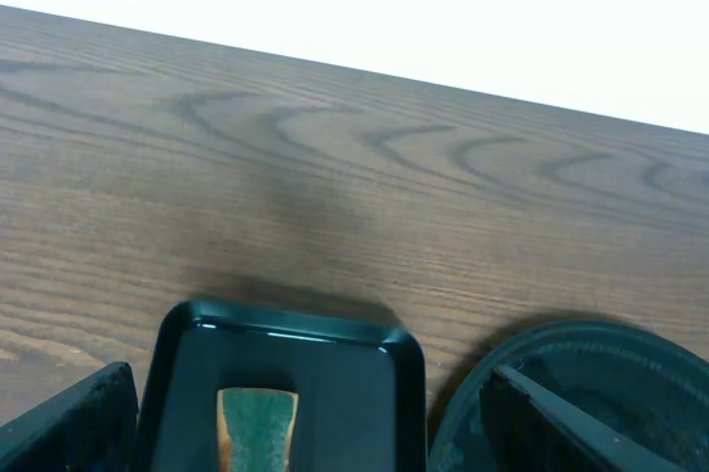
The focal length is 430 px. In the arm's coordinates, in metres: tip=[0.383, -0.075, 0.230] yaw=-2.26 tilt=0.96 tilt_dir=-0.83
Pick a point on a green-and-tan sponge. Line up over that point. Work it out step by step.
Green-and-tan sponge: pixel (257, 424)
Spot straight below the gripper: (246, 436)
Offset right in the picture: about 0.007 m
Offset up in the picture: about 0.007 m
Picture right, in the arm's axes = (cos(yaw), sin(yaw)) = (cos(-2.26), sin(-2.26)) = (-0.636, -0.772)
Picture up, in the arm's axes = (-sin(yaw), cos(yaw)) = (0.772, -0.636)
Move = offset right * picture right + offset up * picture up = 0.007 * (-0.636, -0.772) + 0.007 * (0.772, -0.636) = (0.001, -0.010) m
New position = tip + move = (0.383, -0.075) + (0.001, -0.010) = (0.384, -0.085) m
Distance to move = sqrt(0.001^2 + (-0.010)^2) = 0.010 m
Lined up to begin with (within 0.02 m)? 0.010 < 0.02, so yes
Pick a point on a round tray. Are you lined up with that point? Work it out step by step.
Round tray: pixel (623, 361)
Spot straight below the gripper: (246, 436)
Offset right in the picture: about 0.325 m
Offset up in the picture: about 0.066 m
Picture right, in the arm's axes = (cos(yaw), sin(yaw)) = (cos(-2.26), sin(-2.26)) = (-0.636, -0.772)
Picture up, in the arm's axes = (-sin(yaw), cos(yaw)) = (0.772, -0.636)
Move = offset right * picture right + offset up * picture up = 0.325 * (-0.636, -0.772) + 0.066 * (0.772, -0.636) = (-0.156, -0.293) m
New position = tip + move = (0.383, -0.075) + (-0.156, -0.293) = (0.227, -0.368) m
Distance to move = sqrt((-0.156)^2 + (-0.293)^2) = 0.332 m
Lined up (within 0.02 m)? 0.332 >= 0.02, so no
